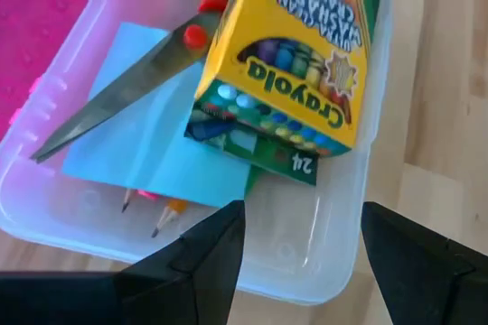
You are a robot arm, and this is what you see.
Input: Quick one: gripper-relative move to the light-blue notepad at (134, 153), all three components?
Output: 70 mm to the left; 19 mm up; 16 mm forward
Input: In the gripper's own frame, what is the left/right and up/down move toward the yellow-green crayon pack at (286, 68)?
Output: 8 mm to the left; 52 mm up
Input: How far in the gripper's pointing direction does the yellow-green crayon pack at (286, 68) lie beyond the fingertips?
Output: About 19 mm
